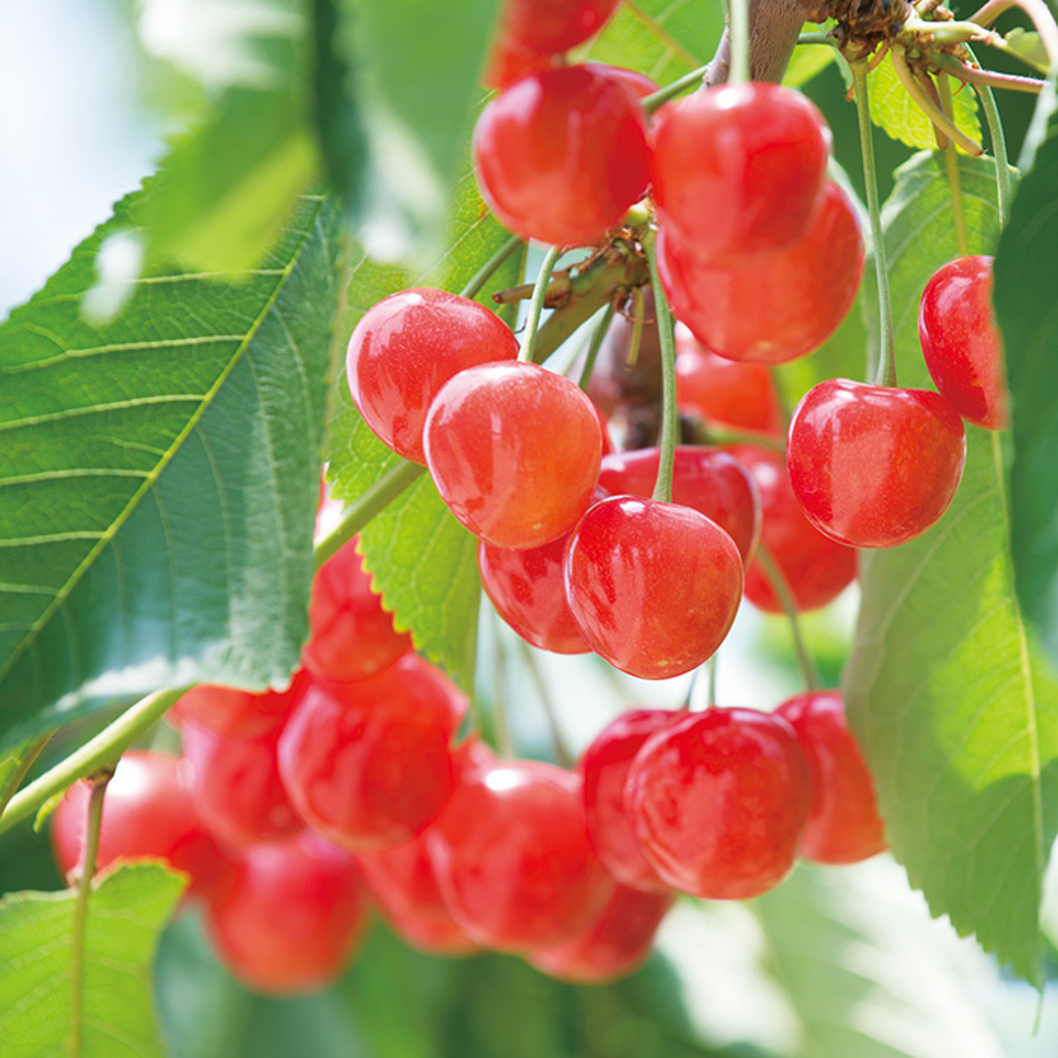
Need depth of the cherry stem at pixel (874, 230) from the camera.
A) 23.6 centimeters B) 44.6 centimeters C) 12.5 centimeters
A

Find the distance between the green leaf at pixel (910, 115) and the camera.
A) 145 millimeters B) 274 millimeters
B

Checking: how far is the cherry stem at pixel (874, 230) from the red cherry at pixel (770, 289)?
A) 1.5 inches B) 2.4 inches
A

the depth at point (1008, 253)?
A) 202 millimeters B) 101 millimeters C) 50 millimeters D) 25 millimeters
A

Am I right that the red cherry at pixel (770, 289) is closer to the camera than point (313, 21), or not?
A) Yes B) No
B

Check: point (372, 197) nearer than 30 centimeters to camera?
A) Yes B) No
A

